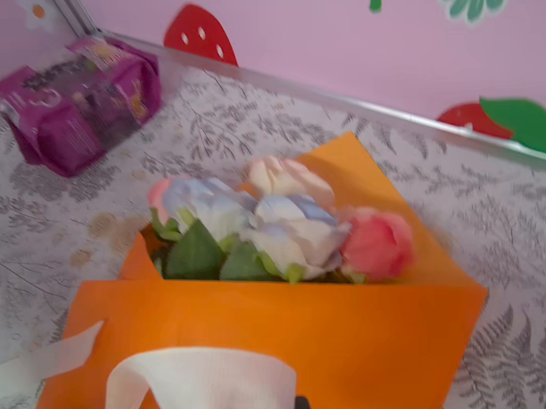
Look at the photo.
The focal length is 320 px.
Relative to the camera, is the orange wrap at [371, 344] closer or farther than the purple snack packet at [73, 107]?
Closer.

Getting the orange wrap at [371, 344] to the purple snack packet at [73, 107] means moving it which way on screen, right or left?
Left.

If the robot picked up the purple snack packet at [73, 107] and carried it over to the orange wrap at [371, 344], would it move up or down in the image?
Down.

